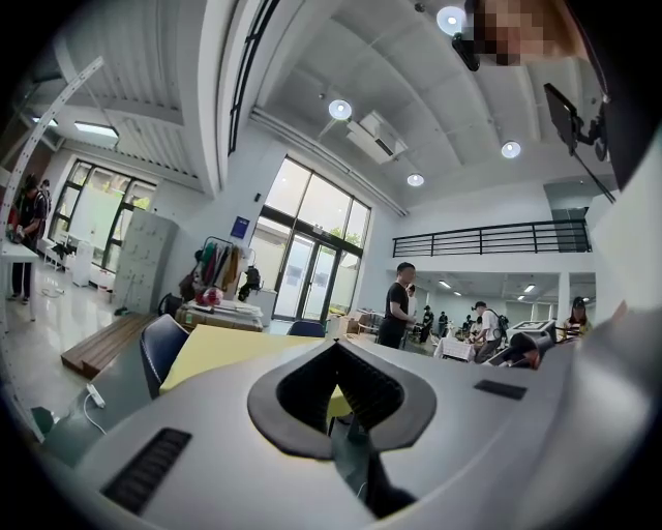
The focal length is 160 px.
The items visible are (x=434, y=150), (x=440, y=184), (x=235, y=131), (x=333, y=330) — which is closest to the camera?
(x=333, y=330)

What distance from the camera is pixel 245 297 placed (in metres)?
2.84

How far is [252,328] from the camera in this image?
7.040 ft

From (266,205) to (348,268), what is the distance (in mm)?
3068

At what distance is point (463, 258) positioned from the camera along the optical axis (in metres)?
3.72

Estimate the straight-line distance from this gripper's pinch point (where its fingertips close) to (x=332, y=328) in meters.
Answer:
1.10

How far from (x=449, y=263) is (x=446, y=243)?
2.170 ft

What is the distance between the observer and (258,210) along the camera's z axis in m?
3.33

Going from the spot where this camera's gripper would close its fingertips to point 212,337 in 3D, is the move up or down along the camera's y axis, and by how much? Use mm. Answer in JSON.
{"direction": "down", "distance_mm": 352}

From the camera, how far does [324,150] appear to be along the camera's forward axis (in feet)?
12.44

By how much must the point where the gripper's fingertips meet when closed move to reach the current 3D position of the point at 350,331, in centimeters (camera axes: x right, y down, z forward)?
(42.6, 168.4, 369.8)

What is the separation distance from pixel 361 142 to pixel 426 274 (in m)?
4.67

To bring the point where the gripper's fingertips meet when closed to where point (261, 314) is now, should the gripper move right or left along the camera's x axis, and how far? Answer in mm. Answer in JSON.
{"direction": "left", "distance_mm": 1194}

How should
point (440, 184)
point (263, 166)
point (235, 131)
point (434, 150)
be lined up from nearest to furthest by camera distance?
1. point (235, 131)
2. point (263, 166)
3. point (434, 150)
4. point (440, 184)

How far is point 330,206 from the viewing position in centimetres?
478.4

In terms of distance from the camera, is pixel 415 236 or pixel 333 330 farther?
pixel 415 236

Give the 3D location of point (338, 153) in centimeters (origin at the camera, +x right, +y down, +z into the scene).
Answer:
(17.7, -345.0, 433.7)

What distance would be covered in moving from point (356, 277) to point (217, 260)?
401.5cm

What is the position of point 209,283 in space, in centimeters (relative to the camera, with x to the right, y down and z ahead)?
(-217.3, 34.2, 234.0)

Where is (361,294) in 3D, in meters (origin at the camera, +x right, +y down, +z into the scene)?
(0.914, 0.992, 4.952)

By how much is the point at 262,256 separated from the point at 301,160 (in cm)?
298.9

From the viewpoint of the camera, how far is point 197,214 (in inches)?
100.99

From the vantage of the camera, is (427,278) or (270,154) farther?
(427,278)

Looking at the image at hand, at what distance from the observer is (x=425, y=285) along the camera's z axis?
246.16 inches

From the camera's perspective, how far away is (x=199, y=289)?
219.7 centimetres

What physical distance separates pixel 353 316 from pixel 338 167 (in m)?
4.36

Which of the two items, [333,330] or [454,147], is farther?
[454,147]
